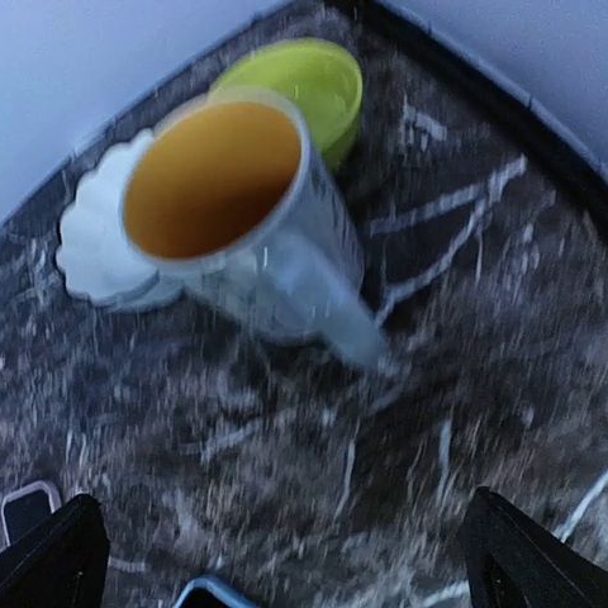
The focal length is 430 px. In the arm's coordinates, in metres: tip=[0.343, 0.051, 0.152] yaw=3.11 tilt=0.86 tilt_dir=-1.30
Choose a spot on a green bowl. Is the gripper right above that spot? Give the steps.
Green bowl: at (309, 70)
Going straight down, the gripper lands at: (372, 488)
Offset right in the image ≈ -0.014 m
Offset up in the image ≈ 0.268 m
Image right, in the arm's axes = (cos(yaw), sin(yaw)) = (cos(3.11), sin(3.11)) = (-1.000, 0.032)
Image up, in the arm's axes = (-sin(yaw), cos(yaw)) = (-0.032, -1.000)
Move = offset right × image right + offset up × image up = -0.014 × (-1.000, 0.032) + 0.268 × (-0.032, -1.000) = (0.005, -0.268) m
Target = tip + move = (0.343, 0.051) + (0.005, -0.268) = (0.348, -0.217) m
Distance to move = √(0.005² + (-0.268)²) = 0.268 m
Lined up (within 0.02 m)? 0.268 ≥ 0.02, so no
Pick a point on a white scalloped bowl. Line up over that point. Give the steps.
White scalloped bowl: at (107, 272)
Going straight down, the gripper lands at: (372, 488)
Offset right in the image ≈ -0.162 m
Offset up in the image ≈ 0.135 m
Image right, in the arm's axes = (cos(yaw), sin(yaw)) = (cos(3.11), sin(3.11)) = (-1.000, 0.032)
Image up, in the arm's axes = (-sin(yaw), cos(yaw)) = (-0.032, -1.000)
Move = offset right × image right + offset up × image up = -0.162 × (-1.000, 0.032) + 0.135 × (-0.032, -1.000) = (0.158, -0.140) m
Target = tip + move = (0.343, 0.051) + (0.158, -0.140) = (0.501, -0.089) m
Distance to move = √(0.158² + (-0.140)²) = 0.211 m
Lined up before moving (within 0.02 m)? 0.211 ≥ 0.02, so no
